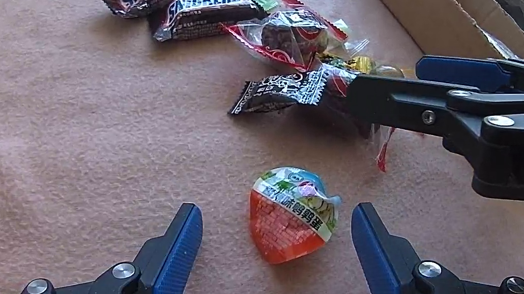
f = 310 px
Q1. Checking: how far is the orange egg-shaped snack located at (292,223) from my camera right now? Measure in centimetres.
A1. approximately 12.4 centimetres

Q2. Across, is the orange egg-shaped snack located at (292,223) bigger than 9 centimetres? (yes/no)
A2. no

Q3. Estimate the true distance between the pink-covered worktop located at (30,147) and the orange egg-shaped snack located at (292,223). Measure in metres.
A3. approximately 0.130 metres

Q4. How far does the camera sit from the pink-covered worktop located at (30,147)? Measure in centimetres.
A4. approximately 11.6 centimetres

